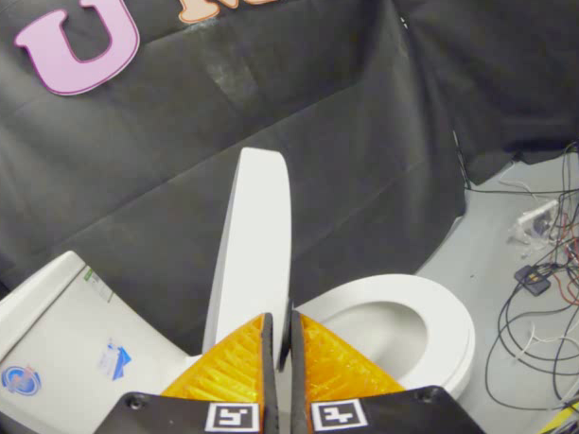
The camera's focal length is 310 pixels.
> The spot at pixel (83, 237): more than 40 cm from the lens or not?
yep
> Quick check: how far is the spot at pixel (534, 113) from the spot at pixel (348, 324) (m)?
1.17 m
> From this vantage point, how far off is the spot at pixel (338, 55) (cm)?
79 cm
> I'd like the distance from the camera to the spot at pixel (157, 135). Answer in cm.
63 cm
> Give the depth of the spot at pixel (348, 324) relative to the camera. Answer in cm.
49 cm
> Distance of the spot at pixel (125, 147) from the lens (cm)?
60 cm
